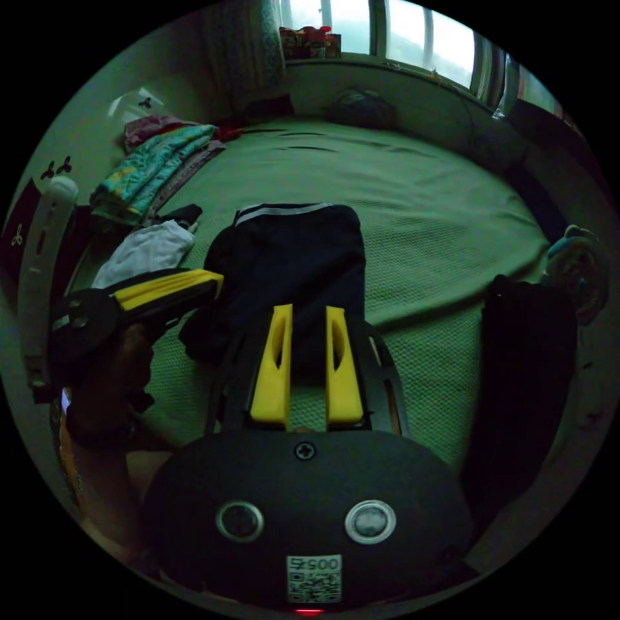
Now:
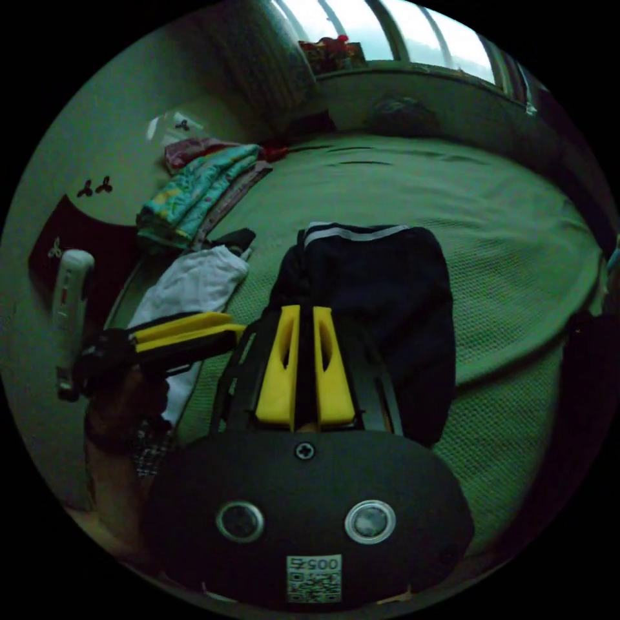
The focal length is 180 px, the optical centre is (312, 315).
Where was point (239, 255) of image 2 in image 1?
[187, 228]
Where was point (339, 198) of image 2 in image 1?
[281, 179]
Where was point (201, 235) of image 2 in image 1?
[151, 212]
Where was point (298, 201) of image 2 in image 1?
[243, 180]
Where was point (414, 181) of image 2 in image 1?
[353, 168]
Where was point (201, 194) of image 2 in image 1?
[154, 172]
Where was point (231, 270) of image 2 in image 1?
[179, 241]
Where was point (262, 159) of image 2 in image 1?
[216, 138]
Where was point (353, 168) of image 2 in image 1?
[300, 153]
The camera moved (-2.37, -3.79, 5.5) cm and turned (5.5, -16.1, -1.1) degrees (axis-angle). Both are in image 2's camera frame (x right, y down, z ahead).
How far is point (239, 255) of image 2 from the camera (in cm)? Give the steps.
Same point in image 1: (187, 228)
Lens distortion: too large to triangulate
Depth ≈ 33.8 cm
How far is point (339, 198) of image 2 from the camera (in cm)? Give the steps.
Same point in image 1: (281, 179)
Lens distortion: too large to triangulate
Depth ≈ 38.2 cm
